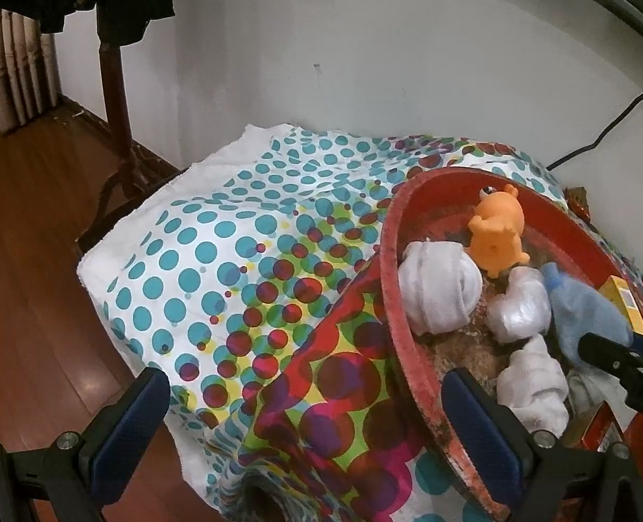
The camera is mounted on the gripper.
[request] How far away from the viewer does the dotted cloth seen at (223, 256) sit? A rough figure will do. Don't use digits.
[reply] three hundred thirty millimetres
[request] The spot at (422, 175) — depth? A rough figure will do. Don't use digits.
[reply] two hundred forty-two millimetres
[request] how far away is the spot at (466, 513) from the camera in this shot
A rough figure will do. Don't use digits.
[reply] one hundred eighteen millimetres
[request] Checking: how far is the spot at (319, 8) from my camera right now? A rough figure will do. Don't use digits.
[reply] four hundred fifty-seven millimetres
